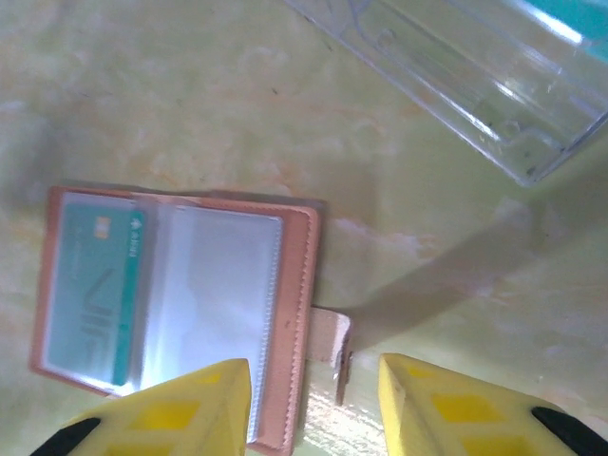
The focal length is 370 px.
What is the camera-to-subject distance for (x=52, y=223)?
211mm

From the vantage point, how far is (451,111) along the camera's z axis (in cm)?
14.2

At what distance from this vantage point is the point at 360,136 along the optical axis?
15.4cm

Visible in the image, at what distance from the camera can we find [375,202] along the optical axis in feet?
0.493

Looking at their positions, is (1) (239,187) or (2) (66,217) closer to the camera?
(1) (239,187)

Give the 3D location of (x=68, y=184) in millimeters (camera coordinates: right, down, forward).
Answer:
(-137, -25, 211)

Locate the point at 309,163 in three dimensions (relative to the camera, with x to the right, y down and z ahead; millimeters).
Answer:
(1, -28, 161)

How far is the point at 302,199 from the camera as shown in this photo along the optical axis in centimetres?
16.1

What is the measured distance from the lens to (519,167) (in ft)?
0.437

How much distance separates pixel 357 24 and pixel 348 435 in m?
0.171

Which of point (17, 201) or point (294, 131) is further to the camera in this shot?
point (17, 201)

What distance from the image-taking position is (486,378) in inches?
5.23

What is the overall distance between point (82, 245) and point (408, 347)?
0.554 feet

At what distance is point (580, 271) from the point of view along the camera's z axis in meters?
0.125

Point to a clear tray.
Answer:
[456, 77]

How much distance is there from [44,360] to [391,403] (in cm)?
21.0

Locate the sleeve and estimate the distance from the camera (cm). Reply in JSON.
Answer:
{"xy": [224, 285], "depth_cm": 16.6}

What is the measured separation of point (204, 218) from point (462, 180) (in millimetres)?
111

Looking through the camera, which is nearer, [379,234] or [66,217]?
[379,234]
